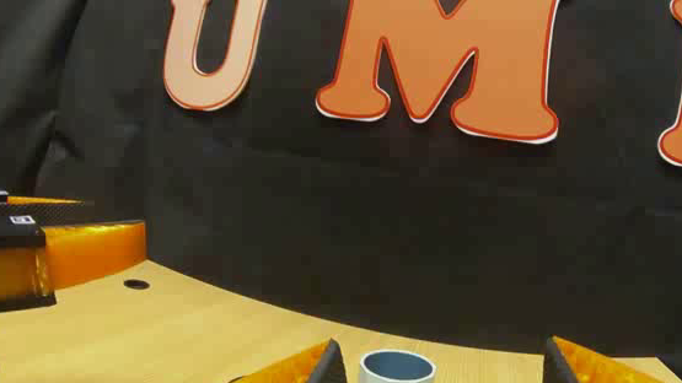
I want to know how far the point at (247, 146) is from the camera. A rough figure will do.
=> About 30 in.
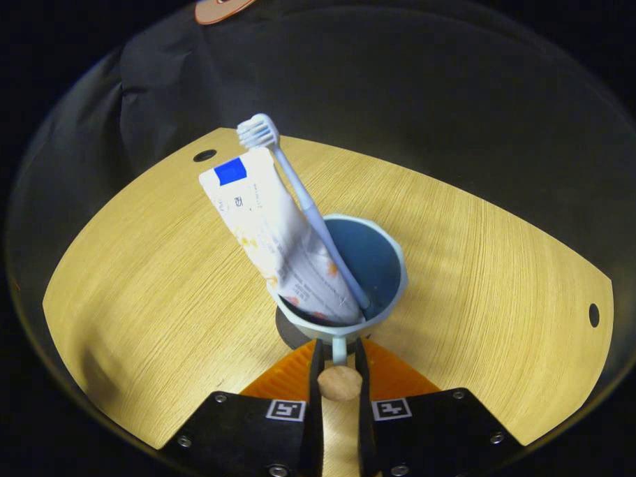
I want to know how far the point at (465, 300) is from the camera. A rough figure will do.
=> About 9 in.
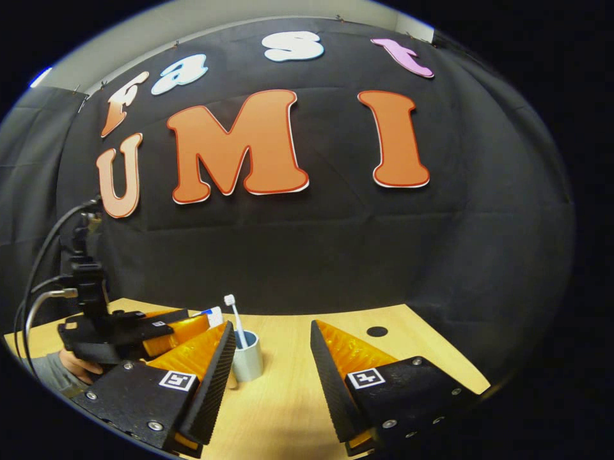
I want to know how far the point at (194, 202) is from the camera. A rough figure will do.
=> About 20 in.
